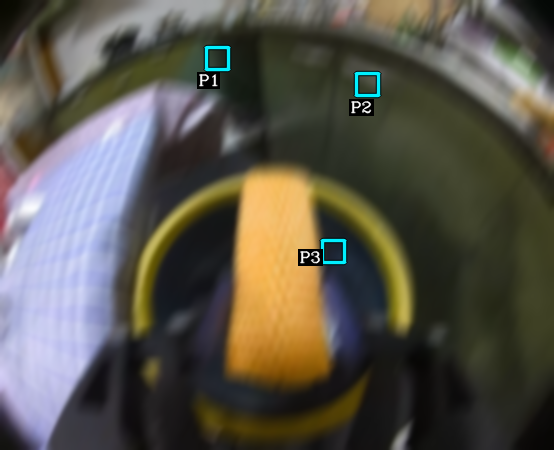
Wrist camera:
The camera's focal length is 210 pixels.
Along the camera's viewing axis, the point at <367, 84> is 312 mm out.
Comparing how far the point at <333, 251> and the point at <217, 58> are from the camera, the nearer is the point at <333, 251>.
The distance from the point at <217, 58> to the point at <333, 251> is 1365 mm.
